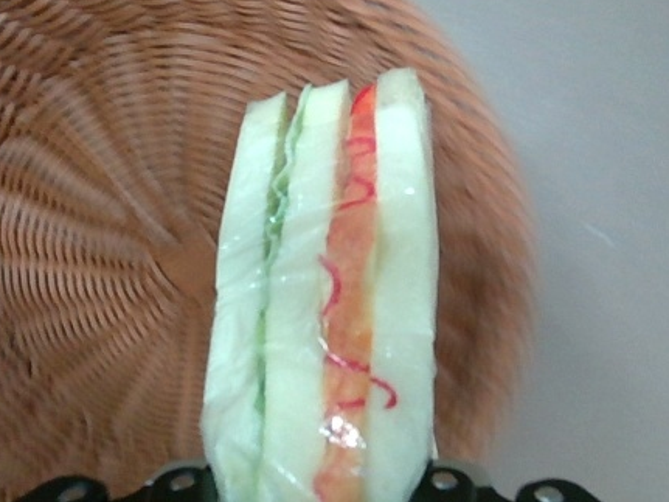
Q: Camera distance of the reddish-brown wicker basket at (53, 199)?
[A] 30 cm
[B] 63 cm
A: [A] 30 cm
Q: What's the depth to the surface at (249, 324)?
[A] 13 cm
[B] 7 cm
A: [A] 13 cm
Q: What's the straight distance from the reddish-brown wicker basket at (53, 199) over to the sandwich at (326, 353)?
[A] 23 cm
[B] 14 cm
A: [A] 23 cm
